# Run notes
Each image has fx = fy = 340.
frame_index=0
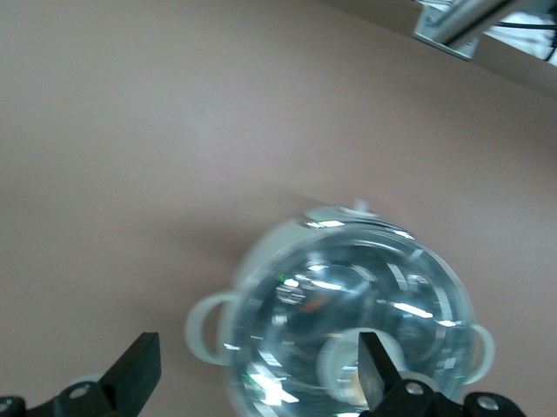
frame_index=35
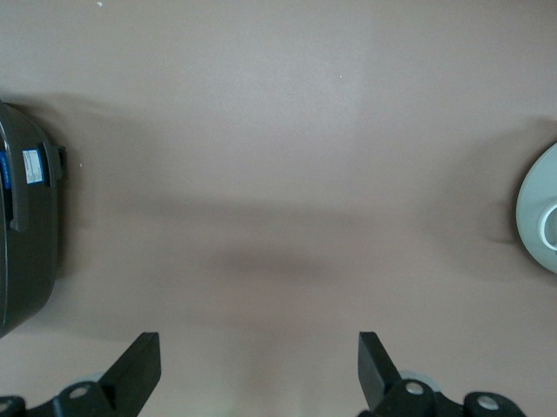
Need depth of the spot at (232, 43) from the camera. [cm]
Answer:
50.6 centimeters.
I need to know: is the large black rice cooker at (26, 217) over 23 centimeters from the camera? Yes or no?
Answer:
Yes.
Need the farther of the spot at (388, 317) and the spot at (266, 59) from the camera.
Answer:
The spot at (388, 317).
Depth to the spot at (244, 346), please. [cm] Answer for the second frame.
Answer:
61.0 centimeters.
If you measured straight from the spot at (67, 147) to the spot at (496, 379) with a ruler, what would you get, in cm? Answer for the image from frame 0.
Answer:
66.4 centimeters.
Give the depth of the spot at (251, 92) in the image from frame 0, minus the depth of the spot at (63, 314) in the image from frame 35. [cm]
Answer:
-17.9 centimeters.
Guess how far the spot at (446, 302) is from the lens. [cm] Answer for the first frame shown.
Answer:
33.1 centimeters.
